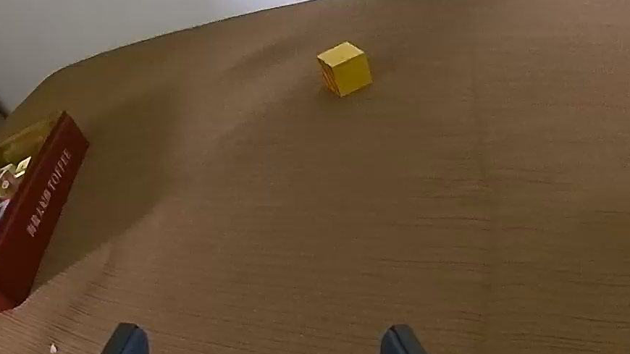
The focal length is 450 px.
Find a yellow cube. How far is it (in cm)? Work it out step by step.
Location: (345, 68)
Opposite edges: (334, 46), (356, 92)
Size in pixels = √((356 − 334)² + (92 − 46)²) = 51 px
Actual size ≈ 4.3 cm
Distance = focal length × actual size ÷ size in pixels = 450 × 4.3 ÷ 51 = 37.9 cm
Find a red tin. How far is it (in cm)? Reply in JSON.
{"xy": [30, 216], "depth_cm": 35.1}
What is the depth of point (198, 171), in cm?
36.3
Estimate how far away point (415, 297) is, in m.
0.218
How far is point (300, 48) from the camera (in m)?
0.457
